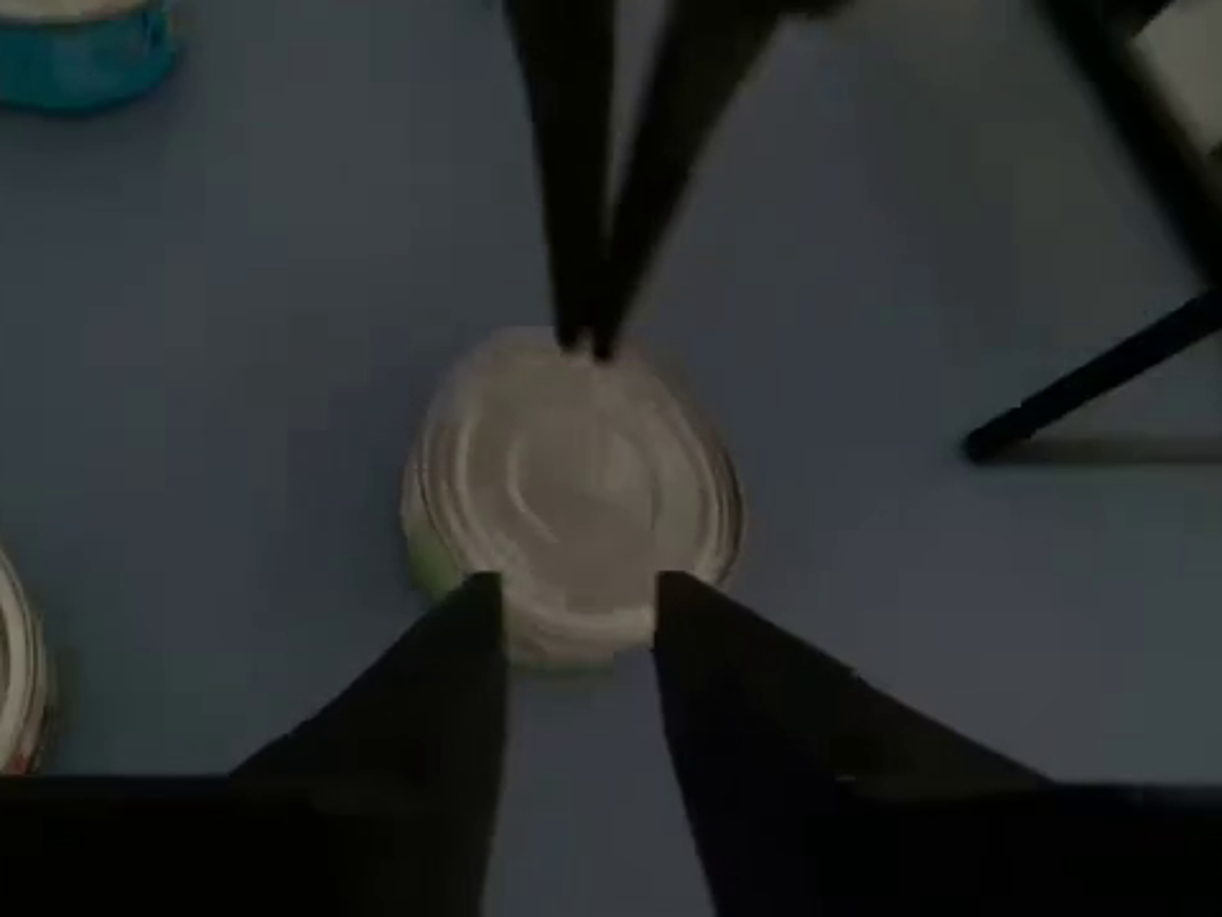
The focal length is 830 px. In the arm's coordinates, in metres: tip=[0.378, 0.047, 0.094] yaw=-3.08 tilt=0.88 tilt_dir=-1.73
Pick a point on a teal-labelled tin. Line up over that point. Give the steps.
Teal-labelled tin: at (64, 62)
Going straight down, the gripper lands at: (434, 742)
Offset right in the picture ≈ -0.119 m
Offset up in the picture ≈ 0.177 m
Picture right, in the arm's axes = (cos(yaw), sin(yaw)) = (cos(-3.08), sin(-3.08)) = (-0.998, -0.062)
Picture up, in the arm's axes = (-sin(yaw), cos(yaw)) = (0.062, -0.998)
Move = offset right · picture right + offset up · picture up = -0.119 · (-0.998, -0.062) + 0.177 · (0.062, -0.998) = (0.130, -0.169) m
Target = tip + move = (0.378, 0.047) + (0.130, -0.169) = (0.508, -0.122) m
Length of the move = √(0.130² + (-0.169)²) = 0.213 m
Lined up before moving (within 0.02 m)? 0.213 ≥ 0.02, so no
